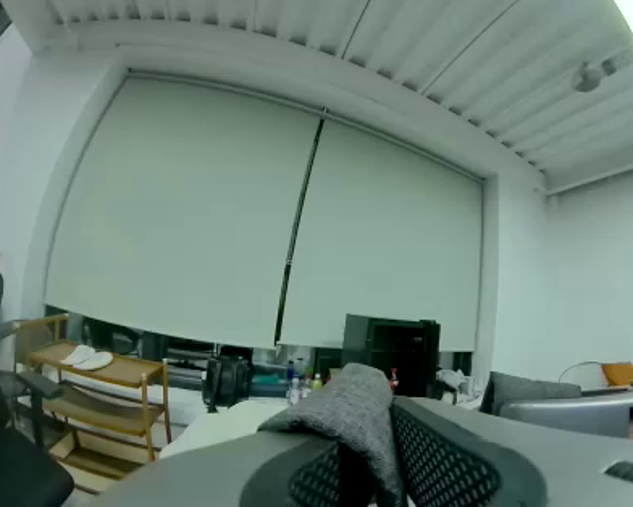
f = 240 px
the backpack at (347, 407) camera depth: 4 in
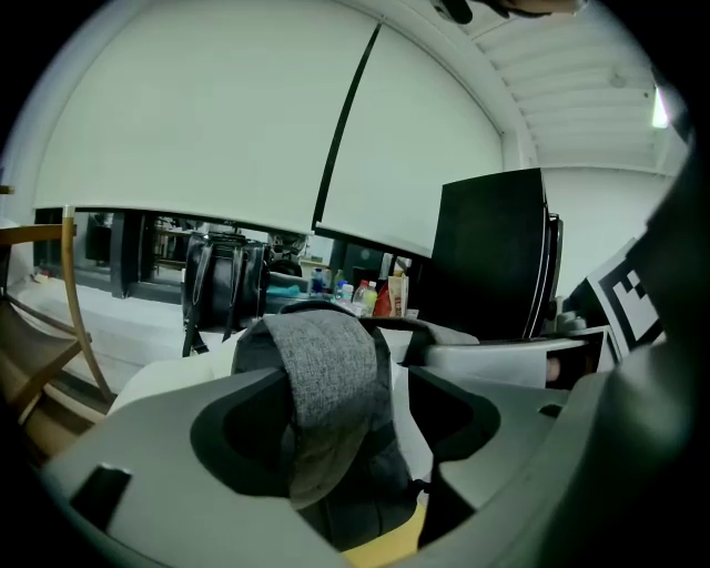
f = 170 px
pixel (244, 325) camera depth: 18 in
